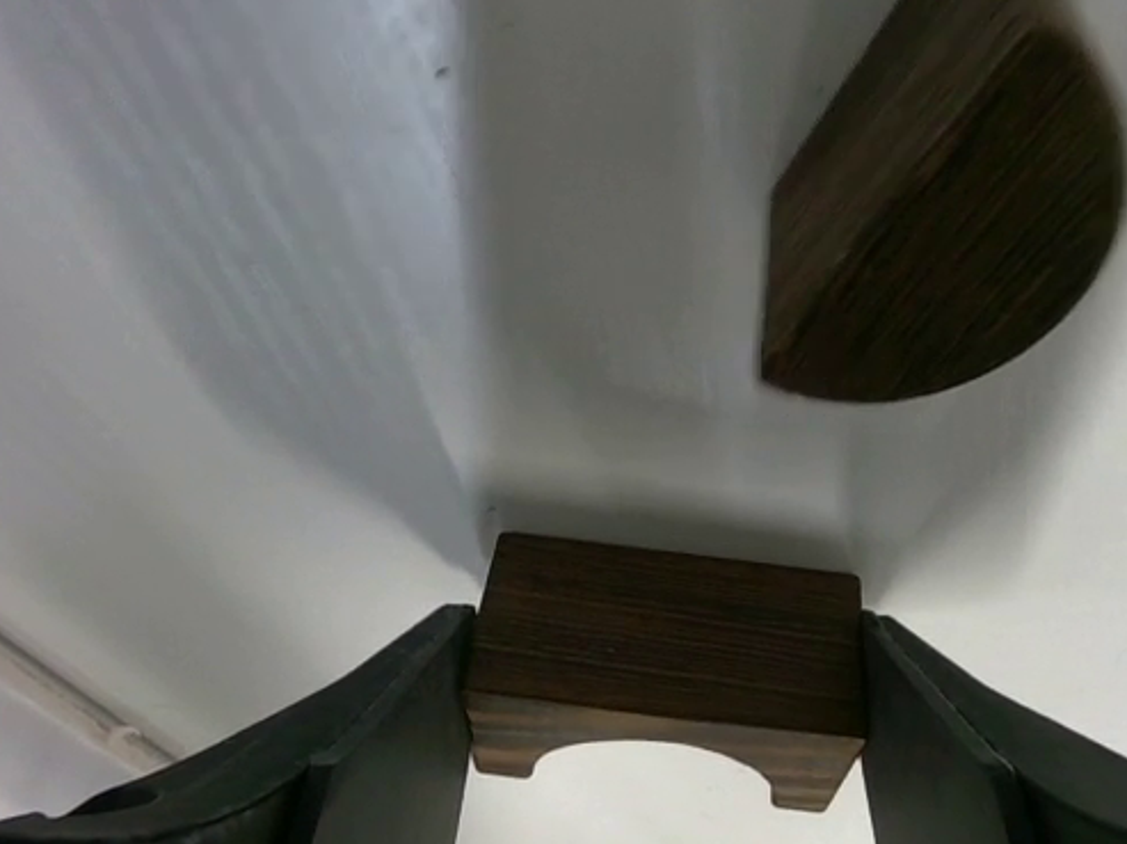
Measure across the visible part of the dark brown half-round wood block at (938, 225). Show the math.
Real span: about 3.4 cm
Opposite edges: (823, 400), (1075, 18)
Span in the image = sqrt((1075 - 823)^2 + (400 - 18)^2) = 458 px
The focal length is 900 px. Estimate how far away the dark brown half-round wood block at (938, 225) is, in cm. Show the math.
Depth = focal length * real span / span in the image = 900 * 3.4 / 458 = 6.7 cm
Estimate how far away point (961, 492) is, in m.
0.129
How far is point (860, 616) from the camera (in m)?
0.140
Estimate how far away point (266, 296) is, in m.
0.112
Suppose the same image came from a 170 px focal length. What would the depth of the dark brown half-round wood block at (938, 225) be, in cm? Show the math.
Depth = focal length * real span / span in the image = 170 * 3.4 / 458 = 1.3 cm
